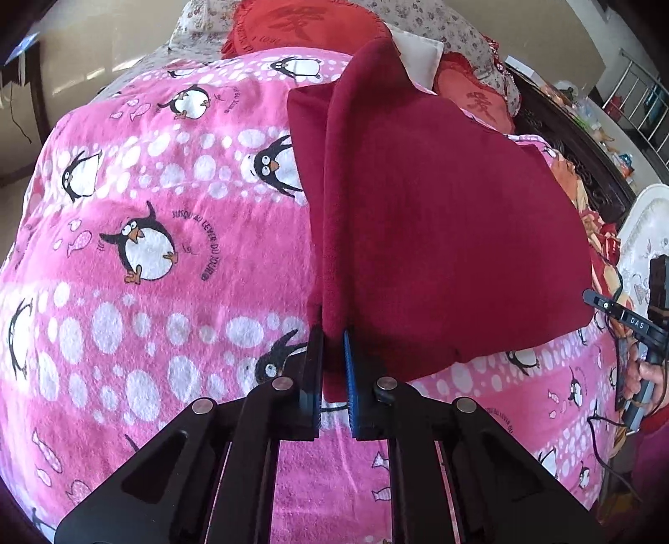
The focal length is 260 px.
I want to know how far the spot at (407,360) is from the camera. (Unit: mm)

About 134 mm.

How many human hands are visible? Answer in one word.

One

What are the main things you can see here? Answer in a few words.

Blanket, dark red cloth, pillows, gripper, hand

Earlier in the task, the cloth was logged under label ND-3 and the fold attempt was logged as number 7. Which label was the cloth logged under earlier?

The cloth was logged under label ND-3.

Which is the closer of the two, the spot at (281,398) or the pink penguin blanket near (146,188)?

The spot at (281,398) sits closer.

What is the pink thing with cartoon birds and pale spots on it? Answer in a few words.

A penguin-print blanket

